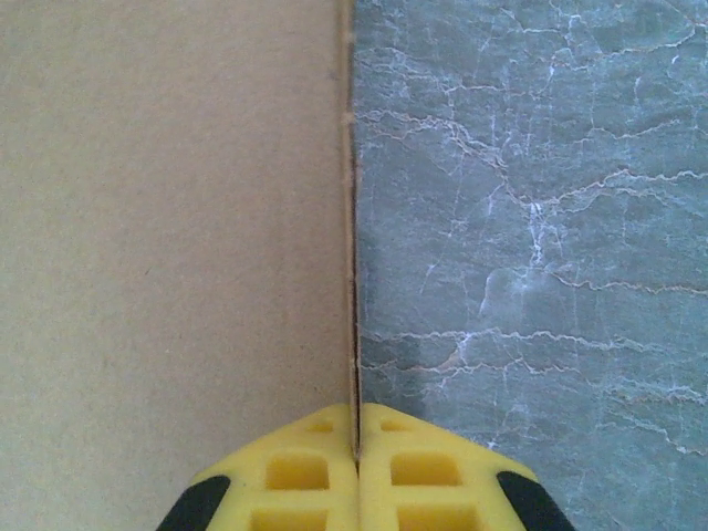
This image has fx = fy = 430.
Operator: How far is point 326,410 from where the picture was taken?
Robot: 8.7 centimetres
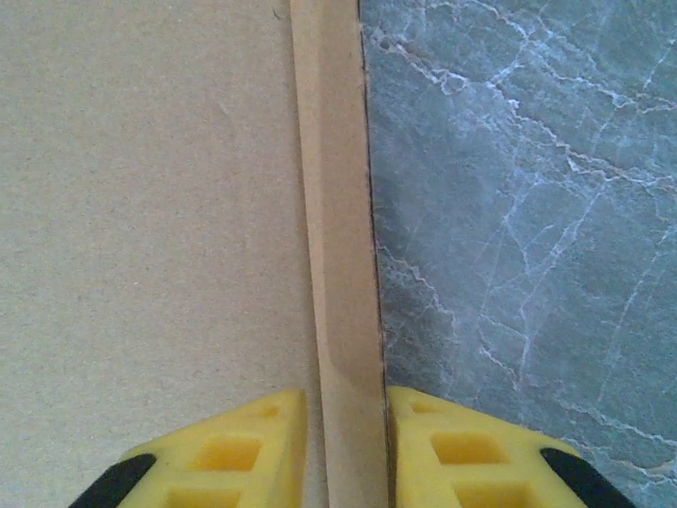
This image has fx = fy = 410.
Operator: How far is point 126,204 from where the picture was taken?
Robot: 10.7 centimetres
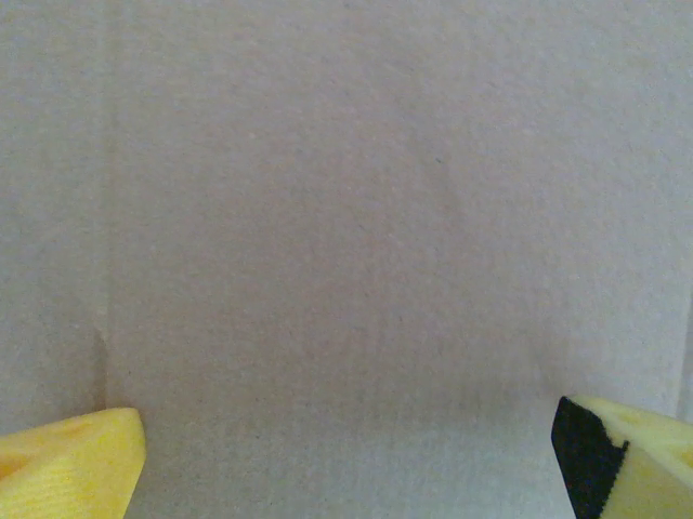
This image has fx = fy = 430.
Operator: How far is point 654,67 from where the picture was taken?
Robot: 10.1 centimetres
